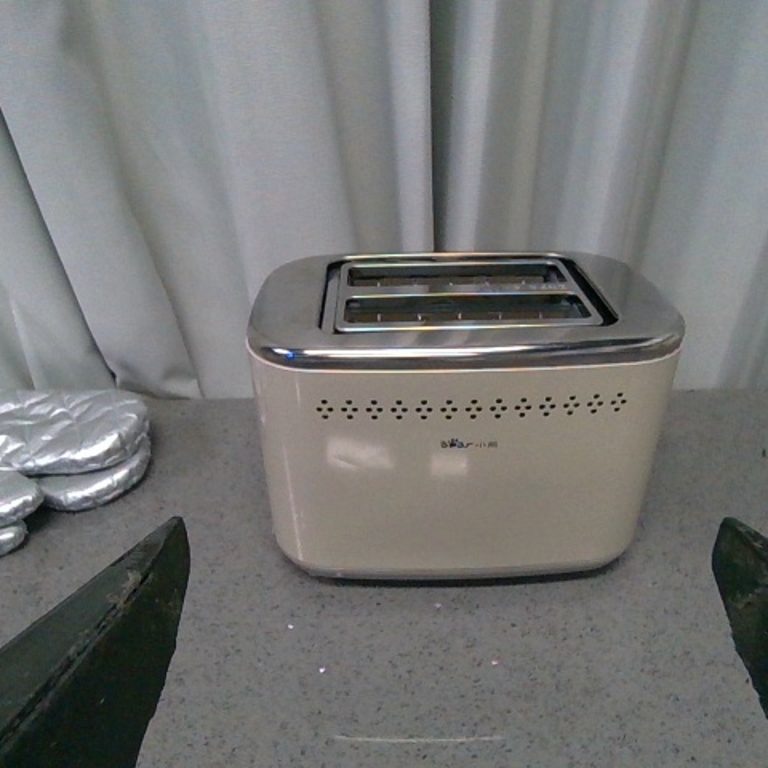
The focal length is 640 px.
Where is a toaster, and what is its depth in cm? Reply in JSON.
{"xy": [461, 407], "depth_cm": 34.4}
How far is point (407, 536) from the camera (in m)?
0.394
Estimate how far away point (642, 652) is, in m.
0.385
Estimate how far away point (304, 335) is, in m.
0.344
